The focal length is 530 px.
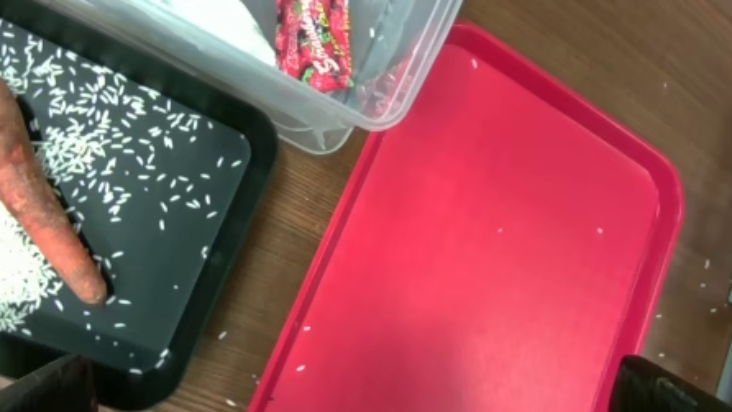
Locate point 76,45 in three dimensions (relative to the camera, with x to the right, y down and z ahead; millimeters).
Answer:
(-171, -95, 308)

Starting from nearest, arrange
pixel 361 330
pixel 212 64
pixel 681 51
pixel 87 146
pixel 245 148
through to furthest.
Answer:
1. pixel 212 64
2. pixel 87 146
3. pixel 245 148
4. pixel 361 330
5. pixel 681 51

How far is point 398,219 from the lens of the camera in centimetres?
39.2

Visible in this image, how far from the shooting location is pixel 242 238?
33.1 centimetres

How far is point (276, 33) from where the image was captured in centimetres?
35.2

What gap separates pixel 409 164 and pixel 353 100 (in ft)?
0.21

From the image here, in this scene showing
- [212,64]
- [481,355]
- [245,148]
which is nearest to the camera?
[212,64]

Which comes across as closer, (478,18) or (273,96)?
(273,96)

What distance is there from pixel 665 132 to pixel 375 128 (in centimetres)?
35.5

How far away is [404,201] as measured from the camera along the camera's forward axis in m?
0.39

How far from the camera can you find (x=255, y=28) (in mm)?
341

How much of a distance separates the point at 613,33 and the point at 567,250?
0.20 meters

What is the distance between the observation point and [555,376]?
446 mm

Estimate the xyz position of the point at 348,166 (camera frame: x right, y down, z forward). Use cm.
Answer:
(-1.3, -2.8, 38.1)

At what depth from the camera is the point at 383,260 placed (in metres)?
0.39

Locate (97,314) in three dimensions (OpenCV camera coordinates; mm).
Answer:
(-162, 65, 318)

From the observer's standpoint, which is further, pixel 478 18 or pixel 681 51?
pixel 681 51

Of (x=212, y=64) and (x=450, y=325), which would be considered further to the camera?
(x=450, y=325)

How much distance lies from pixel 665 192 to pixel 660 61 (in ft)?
0.41

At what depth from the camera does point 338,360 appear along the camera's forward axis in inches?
14.78

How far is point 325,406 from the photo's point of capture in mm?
371

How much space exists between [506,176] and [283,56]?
19.9 centimetres

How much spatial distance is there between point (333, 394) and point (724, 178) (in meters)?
0.44
